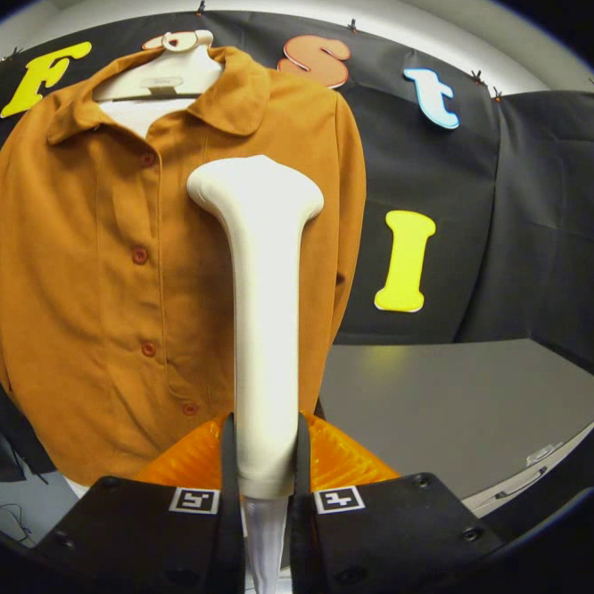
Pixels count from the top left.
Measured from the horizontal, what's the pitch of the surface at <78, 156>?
88°.
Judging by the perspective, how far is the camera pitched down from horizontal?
16°.
